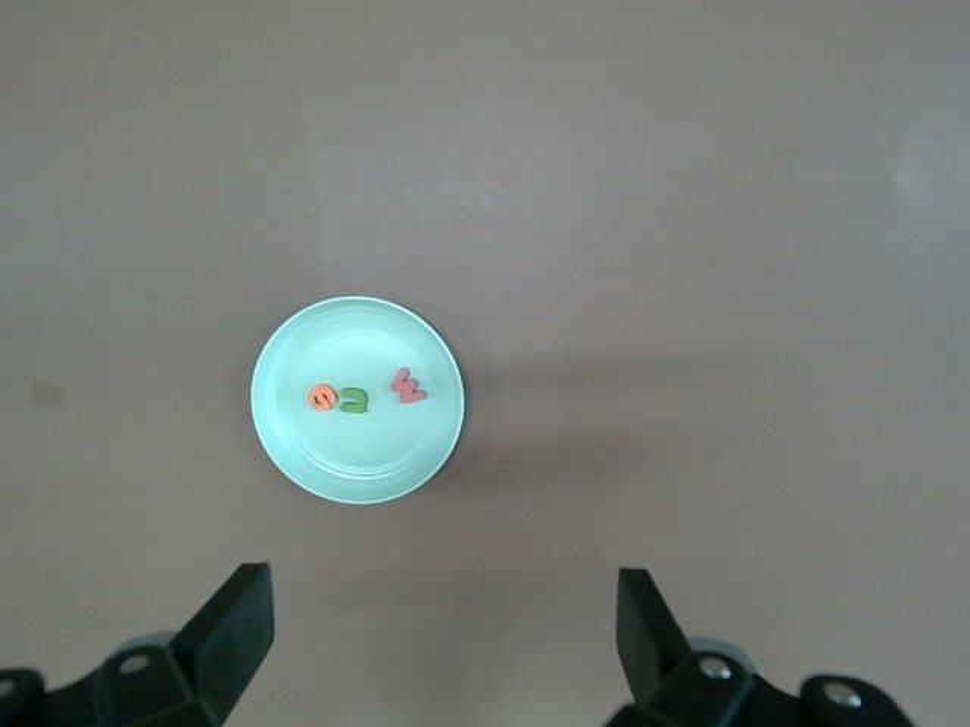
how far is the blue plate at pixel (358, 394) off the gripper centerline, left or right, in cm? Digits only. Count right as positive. -11.0
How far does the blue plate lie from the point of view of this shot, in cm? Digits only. 56.1
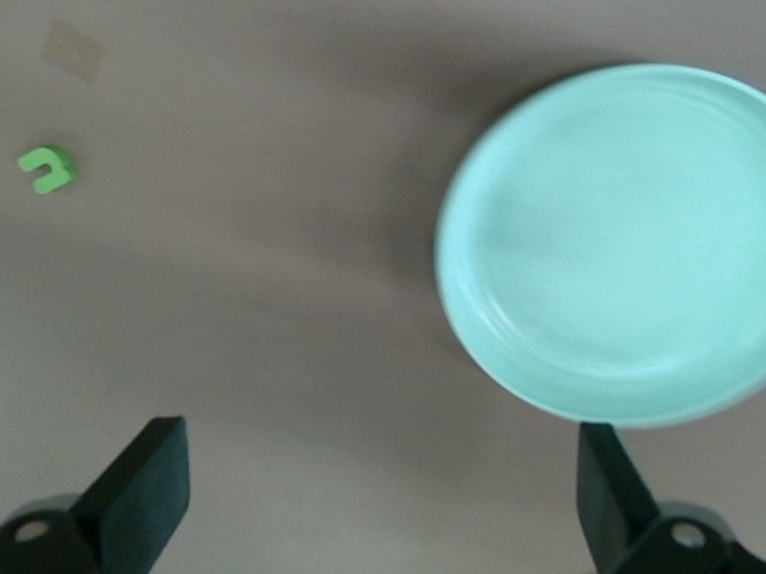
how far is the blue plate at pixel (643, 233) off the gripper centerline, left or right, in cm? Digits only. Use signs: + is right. +12.3
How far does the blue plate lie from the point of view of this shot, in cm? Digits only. 34.6
